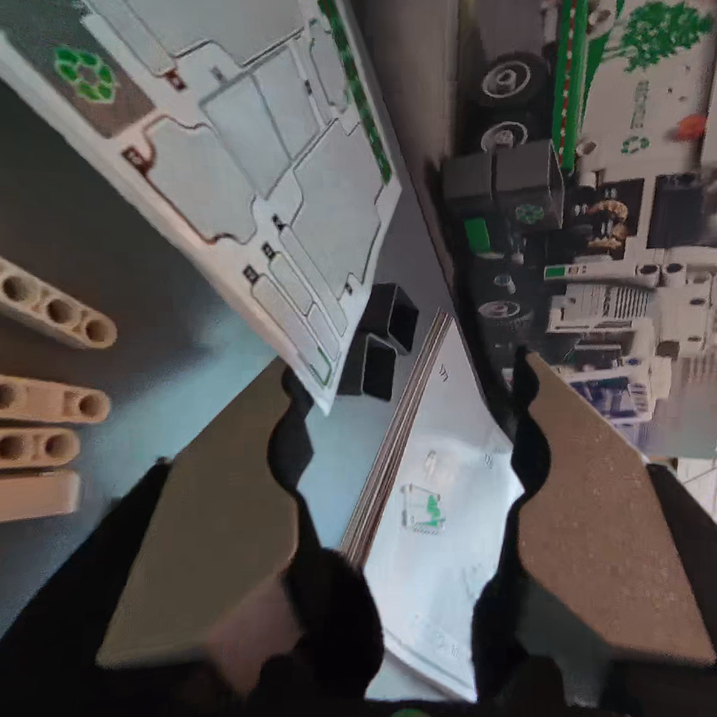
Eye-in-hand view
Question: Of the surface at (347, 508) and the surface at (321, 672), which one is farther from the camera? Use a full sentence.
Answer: Measured from the camera, the farther of the surface at (321, 672) and the surface at (347, 508) is the surface at (347, 508).

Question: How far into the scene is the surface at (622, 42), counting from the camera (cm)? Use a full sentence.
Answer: The camera's distance to the surface at (622, 42) comes out to 18.0 centimetres.

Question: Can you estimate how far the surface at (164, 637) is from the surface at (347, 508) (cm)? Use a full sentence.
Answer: Taking depth into account, the surface at (347, 508) and the surface at (164, 637) are 14.5 centimetres apart.

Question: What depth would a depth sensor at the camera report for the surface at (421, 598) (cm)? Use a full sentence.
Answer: The surface at (421, 598) is at a depth of 24.9 centimetres.

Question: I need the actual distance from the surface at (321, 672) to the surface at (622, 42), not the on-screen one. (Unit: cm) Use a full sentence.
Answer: The straight-line distance between the surface at (321, 672) and the surface at (622, 42) is 25.7 centimetres.

